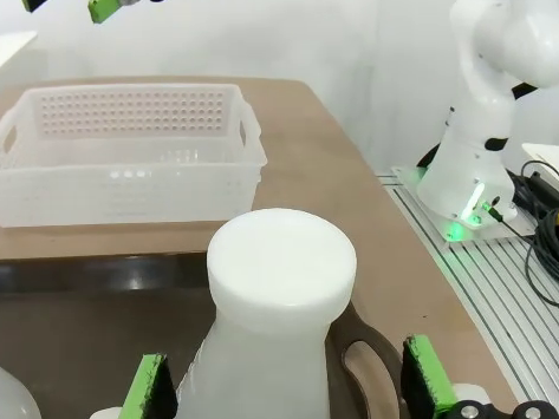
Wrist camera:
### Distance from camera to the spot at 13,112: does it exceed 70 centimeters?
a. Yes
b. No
b

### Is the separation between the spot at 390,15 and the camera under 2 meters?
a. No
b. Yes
b

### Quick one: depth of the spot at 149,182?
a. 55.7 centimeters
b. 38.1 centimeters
b

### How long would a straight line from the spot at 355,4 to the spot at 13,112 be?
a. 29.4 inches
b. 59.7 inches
b

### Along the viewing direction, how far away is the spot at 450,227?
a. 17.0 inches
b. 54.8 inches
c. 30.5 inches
c

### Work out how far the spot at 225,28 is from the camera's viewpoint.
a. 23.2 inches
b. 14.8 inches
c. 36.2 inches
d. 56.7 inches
d

